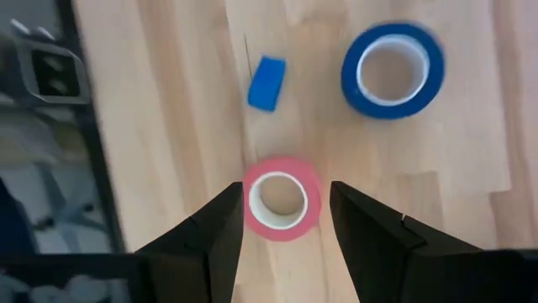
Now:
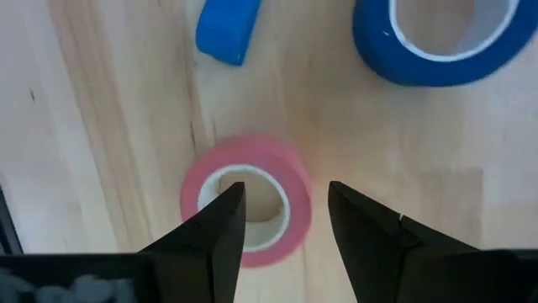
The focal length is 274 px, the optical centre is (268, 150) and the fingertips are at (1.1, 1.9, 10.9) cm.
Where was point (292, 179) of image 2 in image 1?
[308, 181]
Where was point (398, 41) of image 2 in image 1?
[363, 95]
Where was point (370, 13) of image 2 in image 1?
[346, 79]
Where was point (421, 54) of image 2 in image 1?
[377, 101]
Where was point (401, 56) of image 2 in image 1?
[366, 103]
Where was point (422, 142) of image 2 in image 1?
[392, 154]
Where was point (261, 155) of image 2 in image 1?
[288, 165]
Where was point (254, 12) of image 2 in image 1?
[281, 79]
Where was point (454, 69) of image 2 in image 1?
[398, 109]
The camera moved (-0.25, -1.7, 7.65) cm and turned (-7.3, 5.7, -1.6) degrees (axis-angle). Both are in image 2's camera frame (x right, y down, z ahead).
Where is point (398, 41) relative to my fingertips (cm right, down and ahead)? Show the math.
Match in image 1: (363, 95)
Lens distortion: small
Without the rotation = (363, 95) rotated by (7.3, -5.7, 1.6) degrees = (338, 62)
Shift in x = 338 - 398 = -60 px
Pixels from centre = 338 - 268 = 70 px
Depth = (focal length × move right - pixels from centre × move ahead) / shift = (274 × (-0.25) - 70 × 7.65) / (-60) = (-68.5 - 535.5) / (-60) = -604 / (-60) = 10.1 cm
Right of the camera = (x - centre x) × depth / focal length = (398 - 268) × 10.1 / 274 = 4.8 cm
Down from the camera = (y - centre y) × depth / focal length = (41 - 150) × 10.1 / 274 = -4.0 cm
From the fingertips = (right, down, depth) - fingertips = (4.8, -4.0, 10.1) - (1.1, 1.9, 10.9) = (3.7, -5.9, -0.8) cm
Would the fingertips close on that exact spot? no
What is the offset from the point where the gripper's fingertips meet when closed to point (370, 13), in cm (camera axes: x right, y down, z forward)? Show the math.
Match in image 1: (346, 79)
Lens distortion: small
Without the rotation = (346, 79) rotated by (7.3, -5.7, 1.6) degrees = (322, 44)
Shift in x = 322 - 370 = -48 px
Pixels from centre = 322 - 268 = 54 px
Depth = (focal length × move right - pixels from centre × move ahead) / shift = (274 × (-0.25) - 54 × 7.65) / (-48) = (-68.5 - 413.1) / (-48) = -481.6 / (-48) = 10.0 cm
Right of the camera = (x - centre x) × depth / focal length = (370 - 268) × 10.0 / 274 = 3.7 cm
Down from the camera = (y - centre y) × depth / focal length = (13 - 150) × 10.0 / 274 = -5.0 cm
From the fingertips = (right, down, depth) - fingertips = (3.7, -5.0, 10.0) - (1.1, 1.9, 10.9) = (2.6, -6.9, -0.9) cm
Would the fingertips close on that exact spot? no
